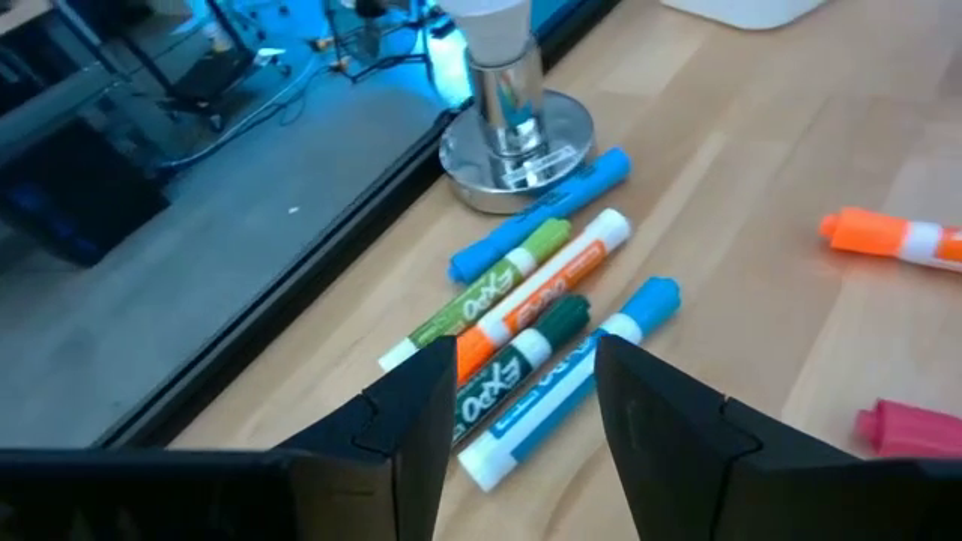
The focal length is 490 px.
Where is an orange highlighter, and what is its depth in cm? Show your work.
Pixel: (863, 232)
Edge pixels: (889, 255), (896, 218)
Apparent size = √((896 - 889)² + (255 - 218)²) = 38 px
True size ≈ 1.6 cm
Depth = focal length · true size / apparent size = 490 · 1.6 / 38 = 20.6 cm
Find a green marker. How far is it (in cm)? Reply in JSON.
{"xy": [516, 361], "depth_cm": 21.2}
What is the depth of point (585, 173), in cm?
27.5
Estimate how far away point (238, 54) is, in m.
2.901
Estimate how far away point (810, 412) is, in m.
0.179
